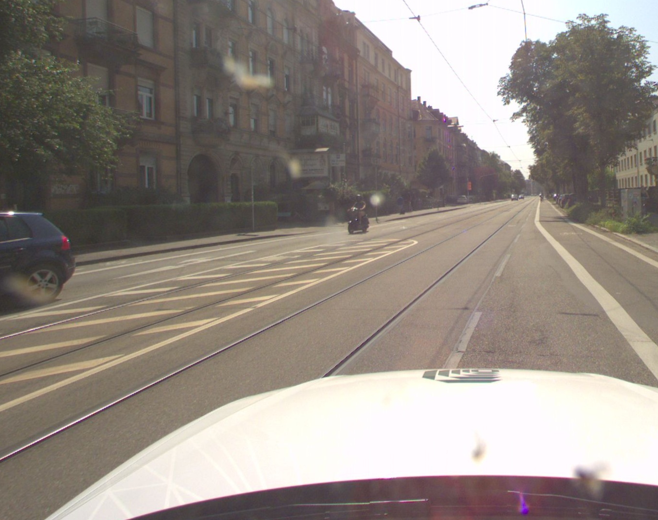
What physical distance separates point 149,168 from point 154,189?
108 centimetres

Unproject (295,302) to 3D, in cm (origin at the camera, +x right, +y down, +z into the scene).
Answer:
(-41, 60, 750)

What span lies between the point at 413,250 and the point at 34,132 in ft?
32.6

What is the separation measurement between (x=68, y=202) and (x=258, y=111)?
48.1ft

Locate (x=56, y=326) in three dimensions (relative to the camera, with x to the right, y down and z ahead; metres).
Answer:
(-3.32, 0.76, 7.34)

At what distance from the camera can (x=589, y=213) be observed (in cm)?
2118

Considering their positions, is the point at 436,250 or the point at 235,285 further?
the point at 436,250

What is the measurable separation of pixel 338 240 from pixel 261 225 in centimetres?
765

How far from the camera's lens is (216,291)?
9053 millimetres

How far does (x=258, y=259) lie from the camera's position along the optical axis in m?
13.3

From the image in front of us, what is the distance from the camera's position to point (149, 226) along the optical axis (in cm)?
1996

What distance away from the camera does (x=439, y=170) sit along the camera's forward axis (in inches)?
2696

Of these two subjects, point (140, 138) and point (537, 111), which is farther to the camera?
point (537, 111)

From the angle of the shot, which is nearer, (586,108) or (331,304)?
(331,304)

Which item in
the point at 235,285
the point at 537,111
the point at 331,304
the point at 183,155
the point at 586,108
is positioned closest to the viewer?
the point at 331,304

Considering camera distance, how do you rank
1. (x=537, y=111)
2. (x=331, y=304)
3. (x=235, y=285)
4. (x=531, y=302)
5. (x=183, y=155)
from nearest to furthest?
(x=531, y=302)
(x=331, y=304)
(x=235, y=285)
(x=183, y=155)
(x=537, y=111)

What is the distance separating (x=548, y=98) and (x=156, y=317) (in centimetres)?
2611

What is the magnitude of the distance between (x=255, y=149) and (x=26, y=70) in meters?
20.8

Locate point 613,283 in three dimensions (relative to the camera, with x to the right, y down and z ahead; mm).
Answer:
(4569, 445, 6868)

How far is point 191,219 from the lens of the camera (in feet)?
67.1

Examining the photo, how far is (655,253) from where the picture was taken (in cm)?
1022

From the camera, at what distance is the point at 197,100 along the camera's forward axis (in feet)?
96.8

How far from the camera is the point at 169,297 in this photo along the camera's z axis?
8.97 meters
